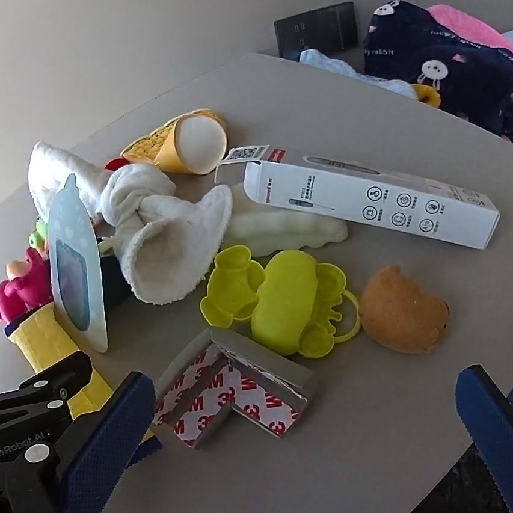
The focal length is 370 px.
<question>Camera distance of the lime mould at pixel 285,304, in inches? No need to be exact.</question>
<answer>Looks like 7 in.</answer>
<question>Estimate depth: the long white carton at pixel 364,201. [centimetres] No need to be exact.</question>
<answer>Around 20 cm.</answer>
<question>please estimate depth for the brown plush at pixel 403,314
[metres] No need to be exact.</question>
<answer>The depth is 0.17 m.</answer>
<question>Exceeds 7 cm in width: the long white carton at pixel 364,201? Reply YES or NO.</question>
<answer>NO</answer>
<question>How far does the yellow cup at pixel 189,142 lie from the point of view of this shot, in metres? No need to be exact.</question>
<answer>Looks like 0.28 m.</answer>
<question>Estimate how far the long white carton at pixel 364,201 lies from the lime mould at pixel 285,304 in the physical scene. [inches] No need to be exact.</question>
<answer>Straight line: 3 in.</answer>
